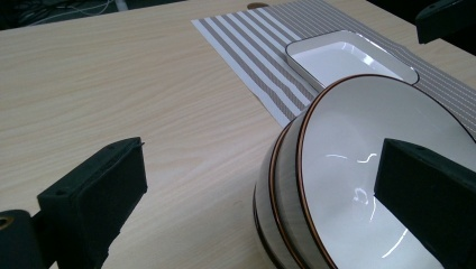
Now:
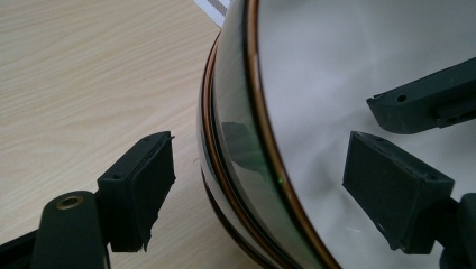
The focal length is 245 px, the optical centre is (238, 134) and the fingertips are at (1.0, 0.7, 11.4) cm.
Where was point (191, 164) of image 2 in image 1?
[231, 206]
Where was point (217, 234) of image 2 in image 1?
[252, 265]
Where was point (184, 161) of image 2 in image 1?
[226, 204]
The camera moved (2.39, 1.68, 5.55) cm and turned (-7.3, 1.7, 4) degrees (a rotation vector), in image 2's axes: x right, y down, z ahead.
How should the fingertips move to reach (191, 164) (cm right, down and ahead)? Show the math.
Match in image 1: (231, 206)
Lens distortion: small
Without the rotation = (231, 206) rotated by (7.3, -1.7, -4) degrees = (228, 174)
Shift in x = 228 - 191 = 37 px
Pixels from centre = 228 - 238 = -10 px
Depth = (focal length × move right - pixels from centre × move ahead) / shift = (245 × 2.39 - (-10) × 5.55) / 37 = (585.55 - (-55.5)) / 37 = 641.05 / 37 = 17.3 cm
Right of the camera = (x - centre x) × depth / focal length = (191 - 238) × 17.3 / 245 = -3.3 cm
Down from the camera = (y - centre y) × depth / focal length = (164 - 134) × 17.3 / 245 = 2.1 cm
Offset = (right, down, depth) - fingertips = (-3.3, 2.1, 17.3) - (1.0, 0.7, 11.4) = (-4.3, 1.4, 5.9) cm
If I closed now, would that point be between the fingertips? no
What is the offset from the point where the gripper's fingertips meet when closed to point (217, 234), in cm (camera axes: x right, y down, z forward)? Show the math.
Match in image 1: (252, 265)
Lens distortion: small
Without the rotation = (252, 265) rotated by (7.3, -1.7, -4) degrees = (252, 226)
Shift in x = 252 - 217 = 35 px
Pixels from centre = 252 - 238 = 14 px
Depth = (focal length × move right - pixels from centre × move ahead) / shift = (245 × 2.39 - 14 × 5.55) / 35 = (585.55 - 77.7) / 35 = 507.85 / 35 = 14.5 cm
Right of the camera = (x - centre x) × depth / focal length = (217 - 238) × 14.5 / 245 = -1.2 cm
Down from the camera = (y - centre y) × depth / focal length = (234 - 134) × 14.5 / 245 = 5.9 cm
Offset = (right, down, depth) - fingertips = (-1.2, 5.9, 14.5) - (1.0, 0.7, 11.4) = (-2.2, 5.2, 3.1) cm
If I closed now, would that point be between the fingertips? no
